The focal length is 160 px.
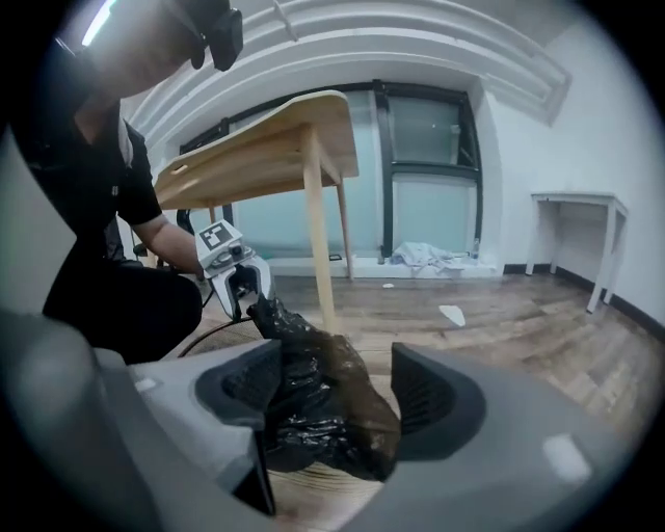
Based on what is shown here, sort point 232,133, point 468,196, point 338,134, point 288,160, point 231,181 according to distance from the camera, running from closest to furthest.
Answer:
point 232,133 < point 338,134 < point 288,160 < point 231,181 < point 468,196

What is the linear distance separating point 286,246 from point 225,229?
4.667 feet

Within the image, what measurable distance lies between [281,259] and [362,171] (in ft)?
3.813

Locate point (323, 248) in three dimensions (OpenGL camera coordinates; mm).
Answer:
(-28, 49, -453)

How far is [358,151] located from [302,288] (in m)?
1.342

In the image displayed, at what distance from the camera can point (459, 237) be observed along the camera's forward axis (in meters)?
1.332

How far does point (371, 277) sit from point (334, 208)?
774mm

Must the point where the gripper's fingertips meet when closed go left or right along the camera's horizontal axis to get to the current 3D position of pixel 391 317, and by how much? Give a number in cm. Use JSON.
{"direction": "right", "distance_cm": 28.0}

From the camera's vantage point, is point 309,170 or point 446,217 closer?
point 309,170

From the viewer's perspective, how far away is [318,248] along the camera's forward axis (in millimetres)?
450

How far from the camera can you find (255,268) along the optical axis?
273 mm

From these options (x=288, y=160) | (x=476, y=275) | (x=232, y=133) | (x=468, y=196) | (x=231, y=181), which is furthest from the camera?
(x=468, y=196)

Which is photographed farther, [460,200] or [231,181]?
[460,200]

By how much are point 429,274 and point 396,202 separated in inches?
28.32

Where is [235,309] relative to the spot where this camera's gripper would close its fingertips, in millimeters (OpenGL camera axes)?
(-149, -16, -114)

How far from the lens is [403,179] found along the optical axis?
49.69 inches

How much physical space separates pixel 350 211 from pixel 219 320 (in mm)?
1358

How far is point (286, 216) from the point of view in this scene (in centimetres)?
156.5

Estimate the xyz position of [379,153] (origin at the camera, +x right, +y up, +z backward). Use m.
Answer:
(0.429, 1.040, -1.235)

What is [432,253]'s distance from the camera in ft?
3.862

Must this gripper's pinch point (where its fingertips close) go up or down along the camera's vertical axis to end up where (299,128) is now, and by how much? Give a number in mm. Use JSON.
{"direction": "up", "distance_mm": 458}

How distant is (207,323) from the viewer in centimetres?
66.3

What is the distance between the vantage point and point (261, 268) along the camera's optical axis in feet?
0.909

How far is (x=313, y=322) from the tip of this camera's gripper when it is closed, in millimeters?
642

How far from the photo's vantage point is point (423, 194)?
1277 mm

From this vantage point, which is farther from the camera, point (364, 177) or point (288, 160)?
point (364, 177)

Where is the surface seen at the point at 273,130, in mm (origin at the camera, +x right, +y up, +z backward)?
(-180, 410, -369)
